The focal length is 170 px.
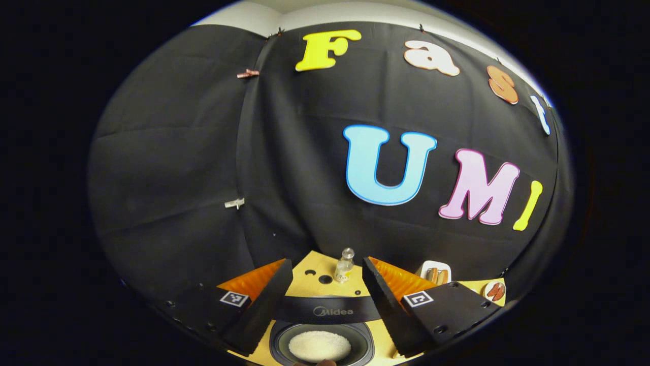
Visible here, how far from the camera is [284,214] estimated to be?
2.432ft

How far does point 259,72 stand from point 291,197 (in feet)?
2.48

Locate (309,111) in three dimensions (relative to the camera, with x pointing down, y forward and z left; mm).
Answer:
(-340, 590, 65)

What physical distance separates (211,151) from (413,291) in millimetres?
766

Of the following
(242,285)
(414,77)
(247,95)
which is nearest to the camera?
(242,285)

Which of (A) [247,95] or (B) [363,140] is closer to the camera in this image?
(B) [363,140]

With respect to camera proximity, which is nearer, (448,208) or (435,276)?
(435,276)

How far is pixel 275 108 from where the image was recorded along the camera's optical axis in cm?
61.4

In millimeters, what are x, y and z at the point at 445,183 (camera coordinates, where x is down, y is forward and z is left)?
(-9, 464, -426)

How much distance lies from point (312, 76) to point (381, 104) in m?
0.33

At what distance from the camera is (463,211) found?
449 millimetres

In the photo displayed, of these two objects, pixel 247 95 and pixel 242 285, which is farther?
pixel 247 95

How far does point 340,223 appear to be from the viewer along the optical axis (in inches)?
25.39

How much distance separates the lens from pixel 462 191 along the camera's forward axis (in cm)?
43.6

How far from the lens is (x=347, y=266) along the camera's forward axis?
19.76 inches

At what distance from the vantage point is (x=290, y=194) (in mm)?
688

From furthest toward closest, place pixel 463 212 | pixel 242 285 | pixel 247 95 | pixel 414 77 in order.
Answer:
pixel 247 95, pixel 463 212, pixel 414 77, pixel 242 285

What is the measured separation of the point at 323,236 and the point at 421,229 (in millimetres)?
416

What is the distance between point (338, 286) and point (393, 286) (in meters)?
0.57

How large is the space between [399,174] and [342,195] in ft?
0.77

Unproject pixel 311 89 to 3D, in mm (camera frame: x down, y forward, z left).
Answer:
(-449, 562, 58)

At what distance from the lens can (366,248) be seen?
2.084ft

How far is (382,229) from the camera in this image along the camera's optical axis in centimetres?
59.2
